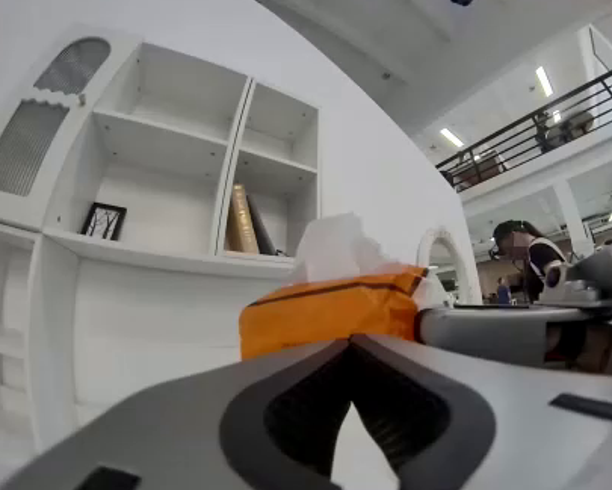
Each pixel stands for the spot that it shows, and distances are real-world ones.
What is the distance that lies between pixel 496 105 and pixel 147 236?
463.3 centimetres

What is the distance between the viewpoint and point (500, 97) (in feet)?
7.940

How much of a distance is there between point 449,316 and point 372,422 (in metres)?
0.072

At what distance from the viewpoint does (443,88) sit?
2.641 m

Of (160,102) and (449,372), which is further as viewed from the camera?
(160,102)

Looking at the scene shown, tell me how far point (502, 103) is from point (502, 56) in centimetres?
84.5

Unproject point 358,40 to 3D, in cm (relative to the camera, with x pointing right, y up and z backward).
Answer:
(62.8, 269.7, -227.5)

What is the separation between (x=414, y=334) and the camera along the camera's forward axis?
0.130 metres

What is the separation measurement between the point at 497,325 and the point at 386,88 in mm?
3898

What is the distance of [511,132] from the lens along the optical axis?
2.417 metres

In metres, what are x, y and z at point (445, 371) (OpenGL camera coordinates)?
(0.046, -0.045, -0.065)

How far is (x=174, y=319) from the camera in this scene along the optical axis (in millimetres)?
598

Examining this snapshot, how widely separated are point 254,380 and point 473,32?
12.880 feet

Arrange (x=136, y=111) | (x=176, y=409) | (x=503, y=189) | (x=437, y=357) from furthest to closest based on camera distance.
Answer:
(x=503, y=189) > (x=136, y=111) > (x=437, y=357) > (x=176, y=409)

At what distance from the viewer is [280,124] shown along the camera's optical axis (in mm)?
860

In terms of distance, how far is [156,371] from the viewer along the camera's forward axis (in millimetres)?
520

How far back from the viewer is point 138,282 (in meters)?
0.572

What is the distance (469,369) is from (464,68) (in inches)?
159.78

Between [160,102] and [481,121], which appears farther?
[481,121]

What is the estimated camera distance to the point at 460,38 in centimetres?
190.1

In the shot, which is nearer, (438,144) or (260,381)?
(260,381)

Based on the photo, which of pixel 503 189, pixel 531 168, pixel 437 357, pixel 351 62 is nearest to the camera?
pixel 437 357

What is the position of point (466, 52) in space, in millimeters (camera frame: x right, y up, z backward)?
(2153, 2666, -2041)
